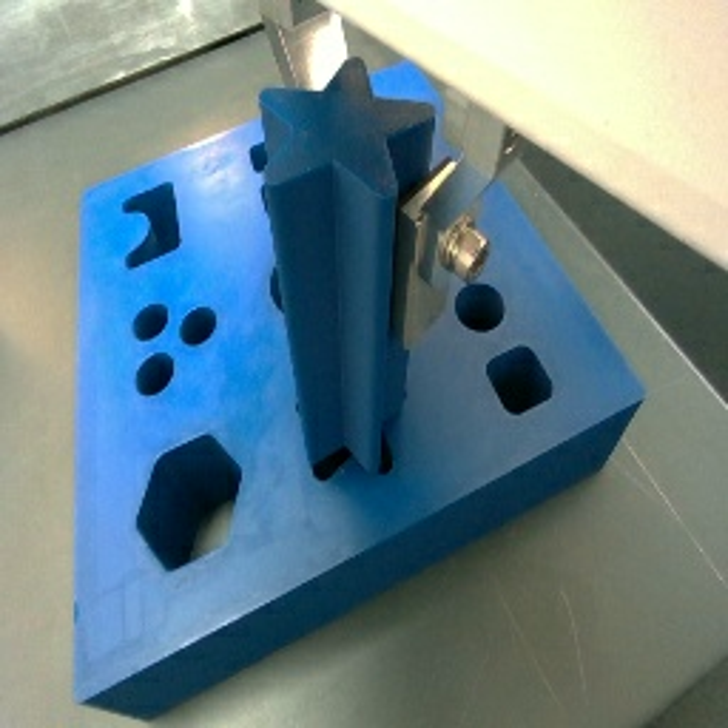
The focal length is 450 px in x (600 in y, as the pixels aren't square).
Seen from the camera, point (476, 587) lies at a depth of 0.198 m.
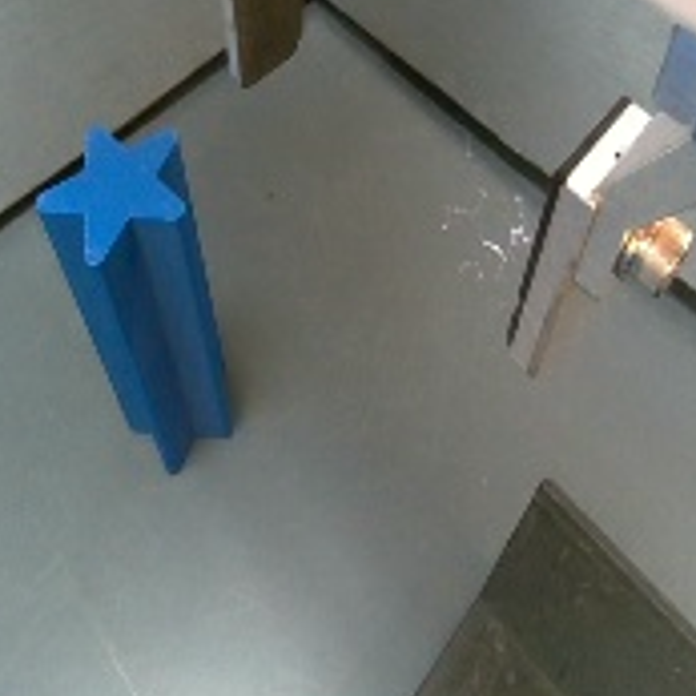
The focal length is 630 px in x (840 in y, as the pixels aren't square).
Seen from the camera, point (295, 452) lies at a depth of 0.256 m.
